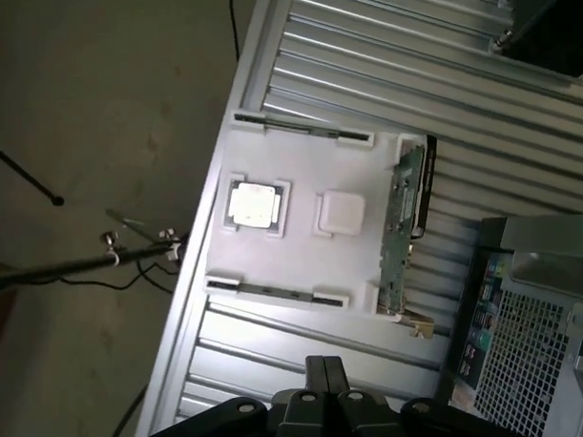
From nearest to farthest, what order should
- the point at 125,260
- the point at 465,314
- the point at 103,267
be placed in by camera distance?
the point at 465,314
the point at 103,267
the point at 125,260

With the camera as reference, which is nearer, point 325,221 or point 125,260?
point 325,221

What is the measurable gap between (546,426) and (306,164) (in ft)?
0.962

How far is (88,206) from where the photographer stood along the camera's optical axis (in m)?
1.280

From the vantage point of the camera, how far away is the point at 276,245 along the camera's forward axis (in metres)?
0.391

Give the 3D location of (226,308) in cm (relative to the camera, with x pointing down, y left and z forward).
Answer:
(9.6, 6.9, 39.9)

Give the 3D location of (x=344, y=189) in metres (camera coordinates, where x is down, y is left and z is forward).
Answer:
(-0.030, -0.056, 0.392)

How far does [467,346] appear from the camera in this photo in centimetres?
37.6

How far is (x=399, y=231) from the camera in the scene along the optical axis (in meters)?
0.341

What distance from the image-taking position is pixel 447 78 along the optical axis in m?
0.405

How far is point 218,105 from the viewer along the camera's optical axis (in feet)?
4.169

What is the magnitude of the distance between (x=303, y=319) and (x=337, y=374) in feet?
0.894

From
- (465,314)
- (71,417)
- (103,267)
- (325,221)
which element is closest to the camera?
(325,221)

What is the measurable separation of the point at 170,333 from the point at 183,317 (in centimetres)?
2.1

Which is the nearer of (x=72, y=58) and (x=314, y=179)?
(x=314, y=179)

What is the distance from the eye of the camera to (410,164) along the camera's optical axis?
344 mm

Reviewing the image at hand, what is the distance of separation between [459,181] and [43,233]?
1.350 m

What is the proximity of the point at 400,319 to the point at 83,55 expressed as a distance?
1.419m

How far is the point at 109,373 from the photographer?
1.243 metres

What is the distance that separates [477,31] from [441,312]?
1.006 feet

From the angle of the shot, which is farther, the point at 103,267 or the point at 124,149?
the point at 124,149

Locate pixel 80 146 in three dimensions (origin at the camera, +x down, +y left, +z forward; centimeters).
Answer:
(-24.7, 72.3, 129.1)

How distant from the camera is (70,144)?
129.2cm
